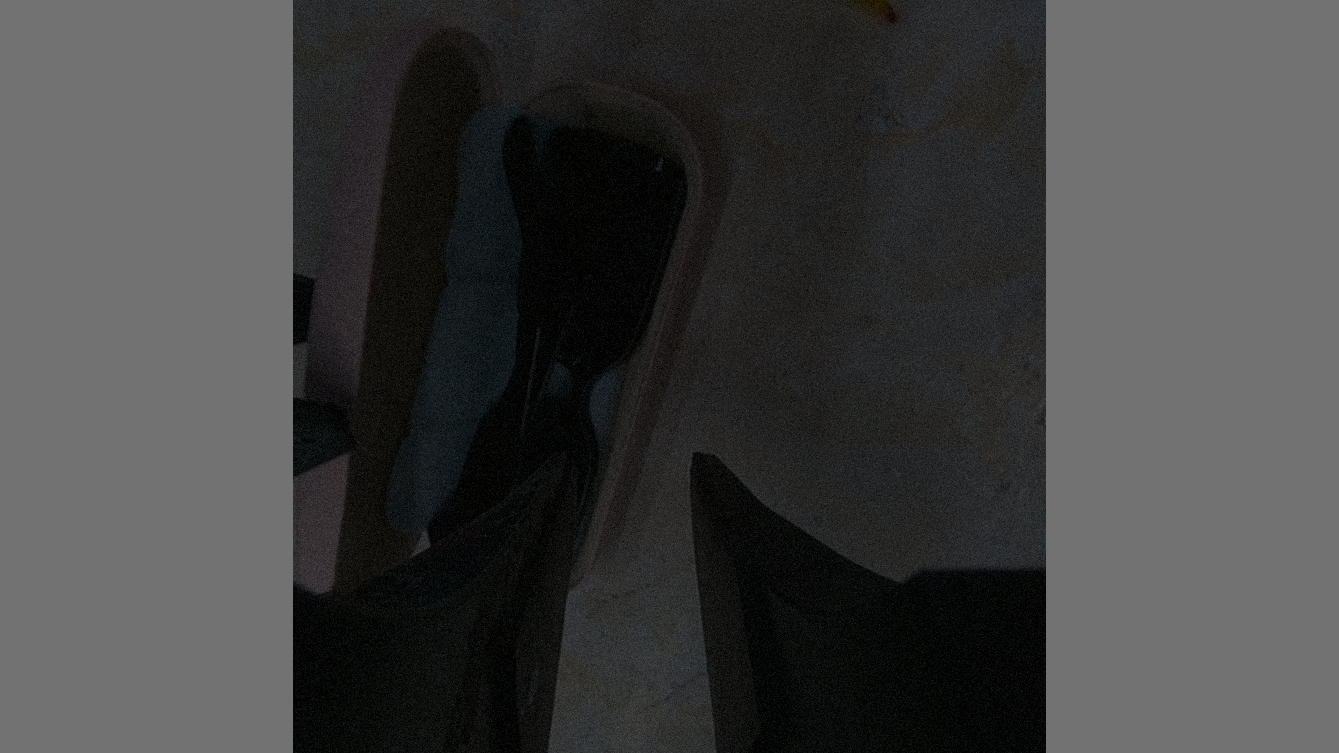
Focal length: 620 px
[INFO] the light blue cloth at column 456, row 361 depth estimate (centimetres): 16.1
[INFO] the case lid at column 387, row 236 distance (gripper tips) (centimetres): 7.5
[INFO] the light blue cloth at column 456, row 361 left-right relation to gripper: left
